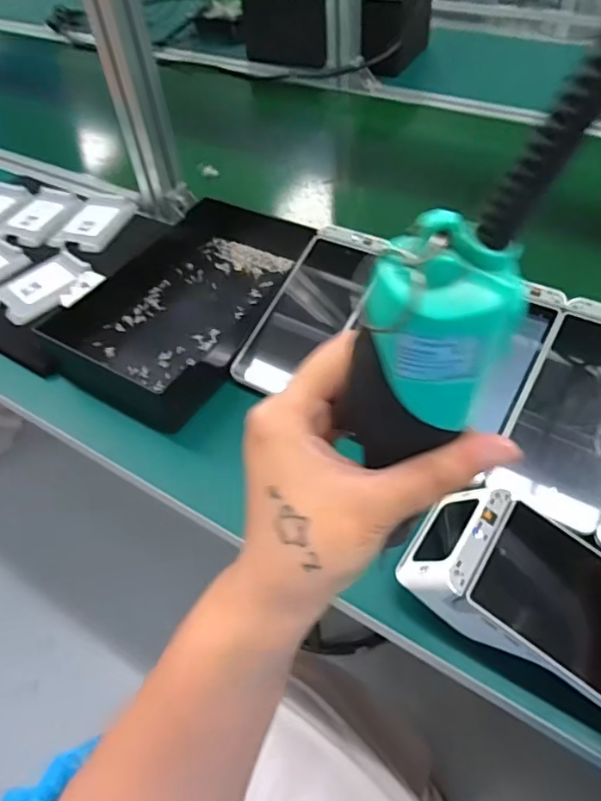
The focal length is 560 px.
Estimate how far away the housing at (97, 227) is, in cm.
70.6
